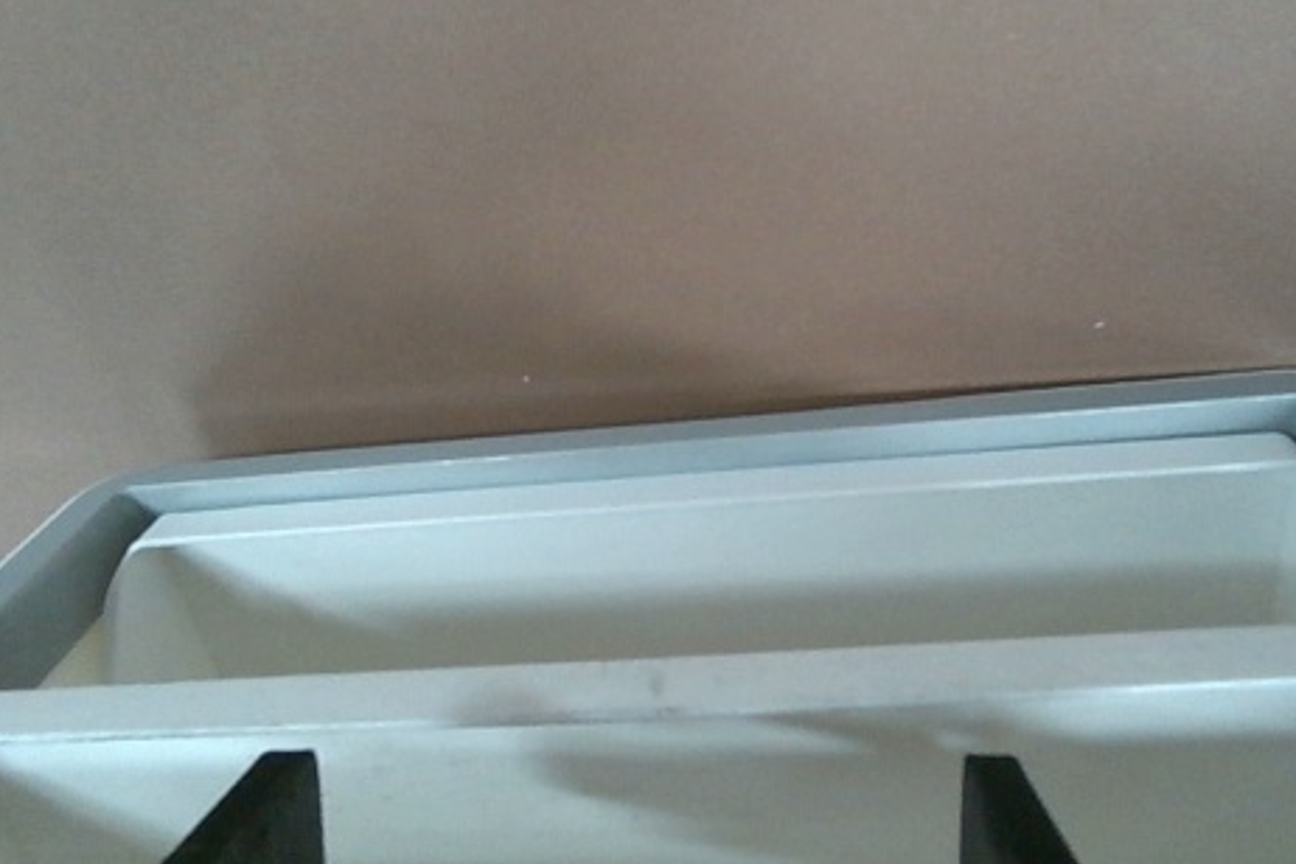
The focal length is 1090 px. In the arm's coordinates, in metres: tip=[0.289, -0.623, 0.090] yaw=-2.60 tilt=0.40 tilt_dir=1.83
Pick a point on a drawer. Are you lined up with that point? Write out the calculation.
Drawer: at (733, 685)
Where the gripper would land: (644, 802)
Offset right in the picture ≈ 0.013 m
Offset up in the picture ≈ 0.020 m
Picture right, in the arm's axes = (cos(yaw), sin(yaw)) = (cos(-2.60), sin(-2.60)) = (-0.857, -0.516)
Picture up, in the arm's axes = (-sin(yaw), cos(yaw)) = (0.516, -0.857)
Move = offset right × picture right + offset up × picture up = 0.013 × (-0.857, -0.516) + 0.020 × (0.516, -0.857) = (-0.001, -0.024) m
Target = tip + move = (0.289, -0.623) + (-0.001, -0.024) = (0.288, -0.647) m
Distance to move = √((-0.001)² + (-0.024)²) = 0.024 m
Lined up (within 0.02 m)? 0.024 ≥ 0.02, so no
